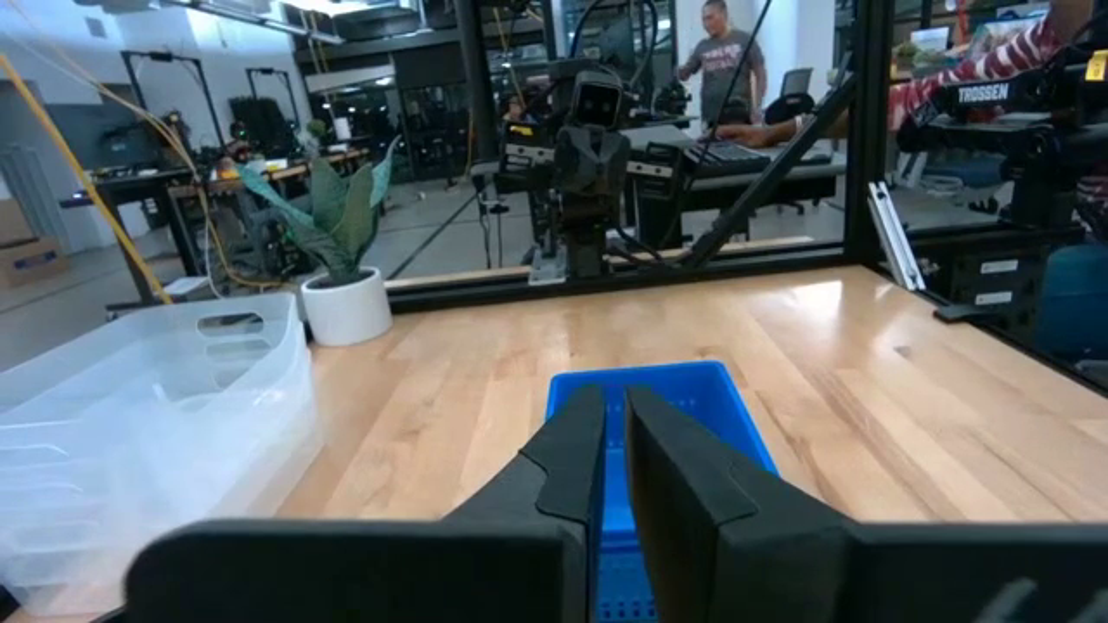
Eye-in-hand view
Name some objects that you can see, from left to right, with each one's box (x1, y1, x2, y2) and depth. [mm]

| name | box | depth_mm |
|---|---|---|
| clear plastic bin | [0, 294, 322, 616] | 282 |
| cardboard box | [0, 237, 68, 289] | 4744 |
| cardboard box | [0, 199, 35, 246] | 4689 |
| green potted plant | [239, 157, 391, 346] | 664 |
| white plant pot | [301, 268, 391, 346] | 674 |
| blue plastic basket | [545, 362, 777, 621] | 367 |

